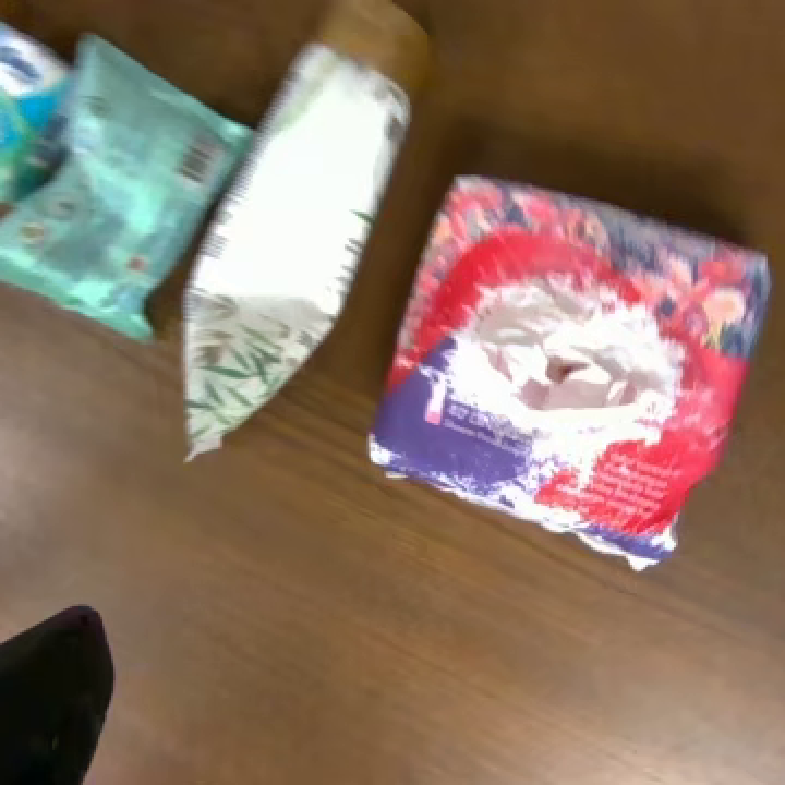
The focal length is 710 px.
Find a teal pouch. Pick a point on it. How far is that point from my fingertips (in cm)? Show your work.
Where the fingertips would meet: pixel (454, 649), depth ≈ 9.5 cm
Teal pouch: pixel (86, 247), depth ≈ 32.1 cm
Forward = object depth − fingertip depth = 32.1 − 9.5 = 22.6 cm
Right of the fingertips ≈ -16.8 cm
Down from the fingertips ≈ -10.0 cm
Distance = √(forward² + right² + down²) = √(22.6² + (-16.8)² + (-10.0)²) = 29.9 cm
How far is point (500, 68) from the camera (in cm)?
32.7
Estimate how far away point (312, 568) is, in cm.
34.5
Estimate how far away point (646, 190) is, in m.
0.315
